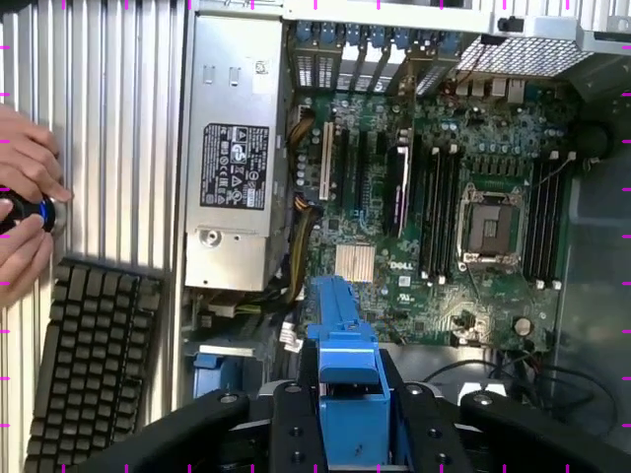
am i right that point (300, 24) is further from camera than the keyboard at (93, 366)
No
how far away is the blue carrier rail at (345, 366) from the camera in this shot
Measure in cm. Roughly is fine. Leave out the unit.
12
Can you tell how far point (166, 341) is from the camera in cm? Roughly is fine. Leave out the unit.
49
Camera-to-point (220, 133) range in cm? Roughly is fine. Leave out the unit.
30
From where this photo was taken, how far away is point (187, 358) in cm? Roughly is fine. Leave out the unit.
32
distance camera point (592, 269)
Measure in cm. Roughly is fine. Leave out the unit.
41
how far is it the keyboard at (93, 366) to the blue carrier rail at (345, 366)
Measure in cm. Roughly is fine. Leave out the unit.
44
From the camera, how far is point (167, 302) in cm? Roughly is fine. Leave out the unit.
48
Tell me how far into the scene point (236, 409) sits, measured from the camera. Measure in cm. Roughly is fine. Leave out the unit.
10
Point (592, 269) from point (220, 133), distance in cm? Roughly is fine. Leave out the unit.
40
